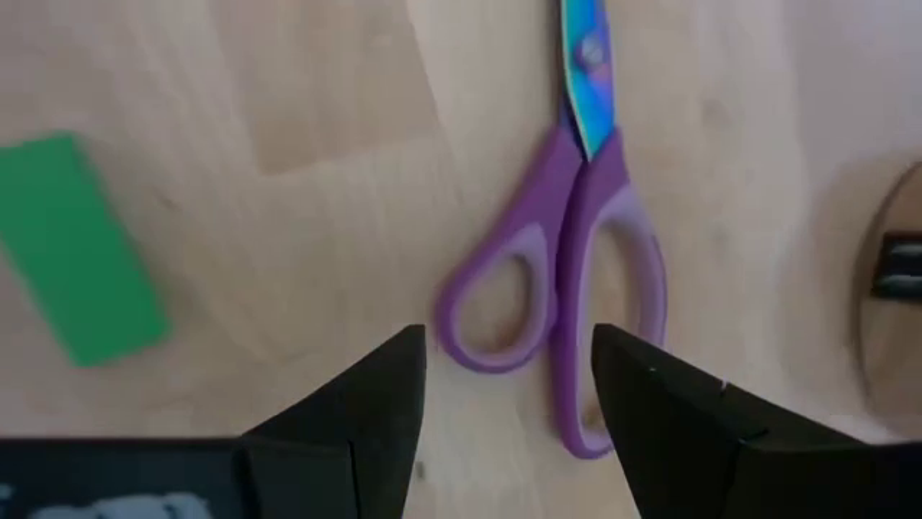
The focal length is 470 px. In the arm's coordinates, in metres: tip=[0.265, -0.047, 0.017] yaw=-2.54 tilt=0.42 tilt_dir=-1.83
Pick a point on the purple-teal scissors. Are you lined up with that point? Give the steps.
Purple-teal scissors: at (555, 274)
Where the gripper would land: (467, 316)
Offset right in the picture ≈ 0.027 m
Offset up in the picture ≈ 0.012 m
Picture right, in the arm's axes = (cos(yaw), sin(yaw)) = (cos(-2.54), sin(-2.54)) = (-0.824, -0.566)
Picture up, in the arm's axes = (-sin(yaw), cos(yaw)) = (0.566, -0.824)
Move = offset right × picture right + offset up × picture up = 0.027 × (-0.824, -0.566) + 0.012 × (0.566, -0.824) = (-0.015, -0.025) m
Target = tip + move = (0.265, -0.047) + (-0.015, -0.025) = (0.250, -0.072) m
Length of the move = √((-0.015)² + (-0.025)²) = 0.029 m
Lined up (within 0.02 m)? 0.029 ≥ 0.02, so no
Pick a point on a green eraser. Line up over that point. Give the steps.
Green eraser: at (79, 245)
Where the gripper would land: (467, 316)
Offset right in the picture ≈ -0.090 m
Offset up in the picture ≈ 0.022 m
Picture right, in the arm's axes = (cos(yaw), sin(yaw)) = (cos(-2.54), sin(-2.54)) = (-0.824, -0.566)
Picture up, in the arm's axes = (-sin(yaw), cos(yaw)) = (0.566, -0.824)
Move = offset right × picture right + offset up × picture up = -0.090 × (-0.824, -0.566) + 0.022 × (0.566, -0.824) = (0.087, 0.033) m
Target = tip + move = (0.265, -0.047) + (0.087, 0.033) = (0.352, -0.014) m
Length of the move = √(0.087² + 0.033²) = 0.093 m
Already lined up (within 0.02 m)? 0.093 ≥ 0.02, so no
